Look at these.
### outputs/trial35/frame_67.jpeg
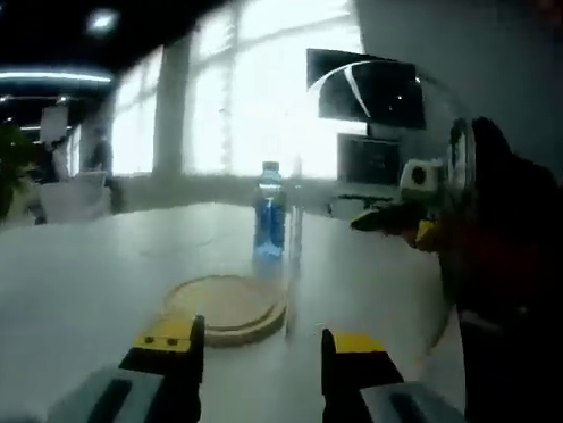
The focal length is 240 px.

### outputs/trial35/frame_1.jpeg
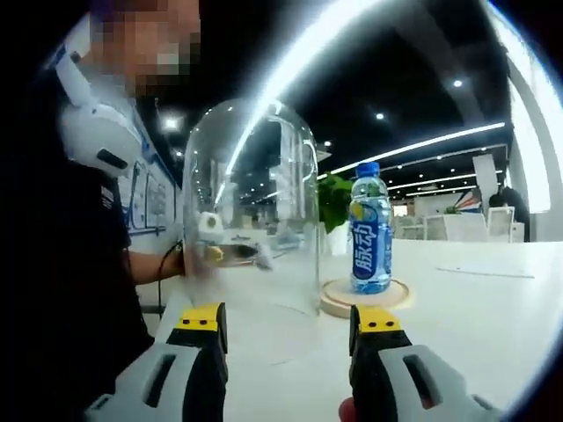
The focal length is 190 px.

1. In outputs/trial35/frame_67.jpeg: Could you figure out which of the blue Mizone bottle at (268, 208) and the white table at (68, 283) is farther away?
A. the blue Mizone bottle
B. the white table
A. the blue Mizone bottle
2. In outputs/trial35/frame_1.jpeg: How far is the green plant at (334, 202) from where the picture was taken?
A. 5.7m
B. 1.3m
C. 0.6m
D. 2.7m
C. 0.6m
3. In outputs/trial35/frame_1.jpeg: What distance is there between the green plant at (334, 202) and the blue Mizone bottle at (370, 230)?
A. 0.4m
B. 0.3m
A. 0.4m
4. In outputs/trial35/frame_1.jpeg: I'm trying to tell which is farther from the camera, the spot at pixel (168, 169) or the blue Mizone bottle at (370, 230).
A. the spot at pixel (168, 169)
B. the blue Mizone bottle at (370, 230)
A. the spot at pixel (168, 169)
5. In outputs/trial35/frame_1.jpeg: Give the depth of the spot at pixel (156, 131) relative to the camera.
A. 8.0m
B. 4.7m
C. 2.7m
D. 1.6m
C. 2.7m
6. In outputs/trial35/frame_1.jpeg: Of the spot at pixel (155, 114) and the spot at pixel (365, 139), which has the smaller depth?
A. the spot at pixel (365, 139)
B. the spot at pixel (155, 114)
B. the spot at pixel (155, 114)
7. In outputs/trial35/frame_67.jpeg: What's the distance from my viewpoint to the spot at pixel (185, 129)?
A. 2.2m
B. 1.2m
A. 2.2m
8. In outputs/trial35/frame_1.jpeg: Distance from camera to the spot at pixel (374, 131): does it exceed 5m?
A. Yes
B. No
B. No
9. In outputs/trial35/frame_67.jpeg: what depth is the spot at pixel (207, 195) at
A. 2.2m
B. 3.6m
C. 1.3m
A. 2.2m
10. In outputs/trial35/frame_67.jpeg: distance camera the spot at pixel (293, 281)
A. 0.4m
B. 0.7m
A. 0.4m
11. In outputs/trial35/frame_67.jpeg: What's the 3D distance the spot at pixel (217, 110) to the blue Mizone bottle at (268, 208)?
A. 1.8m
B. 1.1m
A. 1.8m
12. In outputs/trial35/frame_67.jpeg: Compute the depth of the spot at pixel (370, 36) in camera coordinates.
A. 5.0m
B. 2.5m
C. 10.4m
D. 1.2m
D. 1.2m
